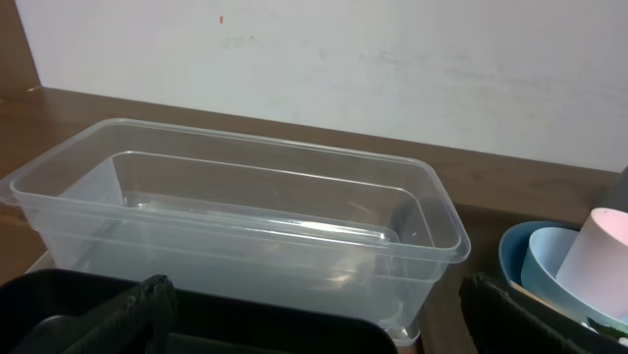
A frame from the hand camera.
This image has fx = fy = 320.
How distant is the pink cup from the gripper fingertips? 312 millimeters
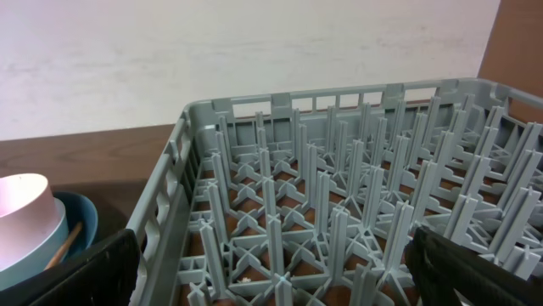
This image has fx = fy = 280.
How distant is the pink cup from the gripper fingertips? 270 millimeters
